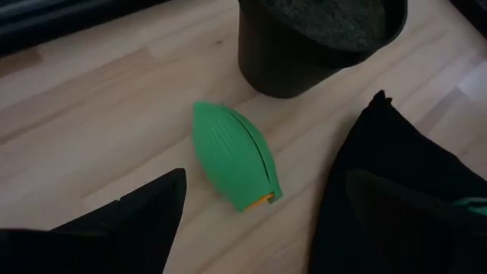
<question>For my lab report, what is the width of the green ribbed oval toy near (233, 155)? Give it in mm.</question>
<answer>around 48 mm</answer>
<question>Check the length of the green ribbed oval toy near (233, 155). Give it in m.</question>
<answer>around 0.08 m</answer>
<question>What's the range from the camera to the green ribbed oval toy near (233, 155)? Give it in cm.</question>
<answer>around 17 cm</answer>
